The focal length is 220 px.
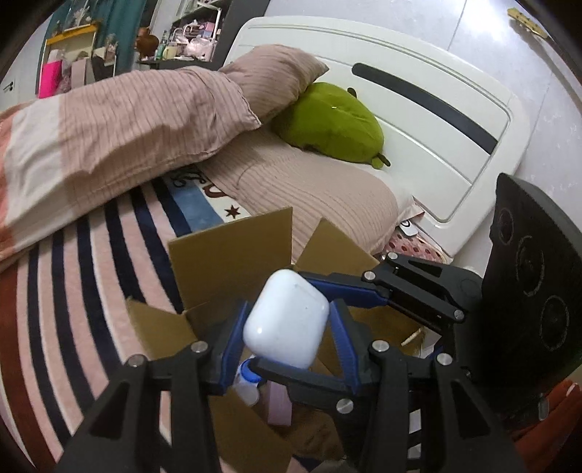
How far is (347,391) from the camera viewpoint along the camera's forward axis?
0.237 feet

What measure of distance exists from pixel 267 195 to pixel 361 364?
0.40 m

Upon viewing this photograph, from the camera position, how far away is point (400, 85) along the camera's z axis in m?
0.50

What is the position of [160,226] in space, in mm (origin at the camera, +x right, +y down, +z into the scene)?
(-244, -37, 372)

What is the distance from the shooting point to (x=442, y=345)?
98mm

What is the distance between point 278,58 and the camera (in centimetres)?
39.7

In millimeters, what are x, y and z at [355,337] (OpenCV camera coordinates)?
(27, 37, 83)

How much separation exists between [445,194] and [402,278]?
575mm

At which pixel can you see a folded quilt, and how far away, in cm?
[127, 119], 29.5 cm

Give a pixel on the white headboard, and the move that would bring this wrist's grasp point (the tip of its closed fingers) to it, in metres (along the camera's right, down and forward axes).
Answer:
(437, 119), offset (0.426, -0.400, 0.334)

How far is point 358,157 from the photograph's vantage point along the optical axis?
558 mm

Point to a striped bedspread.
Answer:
(73, 272)

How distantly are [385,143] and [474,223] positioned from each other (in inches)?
14.35

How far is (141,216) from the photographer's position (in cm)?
37.3

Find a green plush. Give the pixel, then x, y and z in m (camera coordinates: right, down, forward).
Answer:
(335, 119), at (0.119, -0.330, 0.509)

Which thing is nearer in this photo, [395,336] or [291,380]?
[291,380]

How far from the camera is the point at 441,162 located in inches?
19.67

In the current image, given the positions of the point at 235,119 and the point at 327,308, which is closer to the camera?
the point at 327,308

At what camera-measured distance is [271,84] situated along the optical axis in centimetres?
42.3

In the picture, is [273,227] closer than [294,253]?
Yes

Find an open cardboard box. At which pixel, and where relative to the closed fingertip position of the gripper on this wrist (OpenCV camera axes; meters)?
(233, 254), offset (-0.050, -0.027, 0.065)

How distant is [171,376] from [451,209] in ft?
2.30
